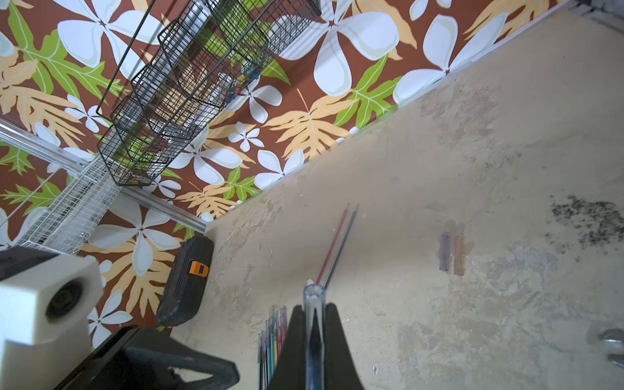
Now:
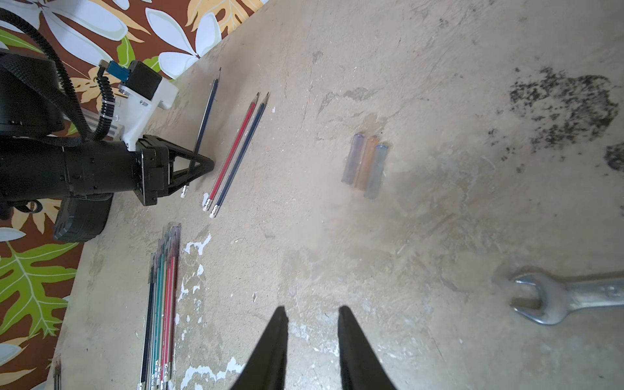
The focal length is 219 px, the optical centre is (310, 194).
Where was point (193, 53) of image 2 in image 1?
[281, 172]
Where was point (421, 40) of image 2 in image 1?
[475, 175]
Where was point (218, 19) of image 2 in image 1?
[304, 152]
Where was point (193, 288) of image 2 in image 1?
hidden
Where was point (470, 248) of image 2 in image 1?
[560, 317]
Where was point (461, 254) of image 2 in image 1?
[555, 322]
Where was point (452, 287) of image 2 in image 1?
[557, 348]
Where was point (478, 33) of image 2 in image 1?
[516, 173]
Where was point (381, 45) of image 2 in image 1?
[445, 176]
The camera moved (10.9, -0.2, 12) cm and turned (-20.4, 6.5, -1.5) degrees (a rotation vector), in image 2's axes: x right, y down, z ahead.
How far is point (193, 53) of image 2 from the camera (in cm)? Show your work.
Match in image 1: (281, 172)
Lens distortion: small, but non-square pixels can throw off triangulation
Depth ≈ 52.4 cm
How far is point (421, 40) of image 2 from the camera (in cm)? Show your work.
Match in image 1: (475, 175)
Lens distortion: small, but non-square pixels can throw off triangulation
Depth ≈ 21.1 cm
